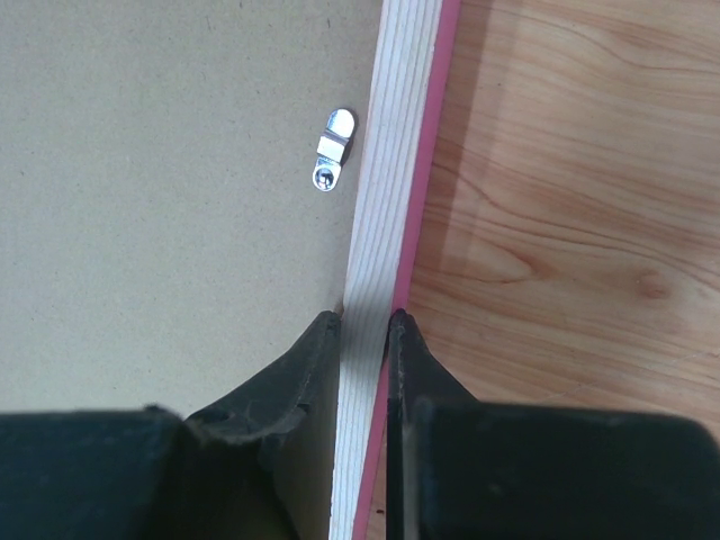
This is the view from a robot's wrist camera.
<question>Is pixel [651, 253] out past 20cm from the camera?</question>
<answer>no</answer>
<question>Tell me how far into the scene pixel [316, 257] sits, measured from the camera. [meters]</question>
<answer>I'd estimate 0.155m.</answer>
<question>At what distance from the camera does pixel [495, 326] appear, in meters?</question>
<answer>Maybe 0.146m.</answer>
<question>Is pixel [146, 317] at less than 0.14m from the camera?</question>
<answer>no</answer>
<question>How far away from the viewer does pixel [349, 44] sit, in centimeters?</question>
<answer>Close to 13.4cm.</answer>
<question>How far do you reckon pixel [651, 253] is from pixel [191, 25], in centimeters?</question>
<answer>About 14.8cm apart.</answer>
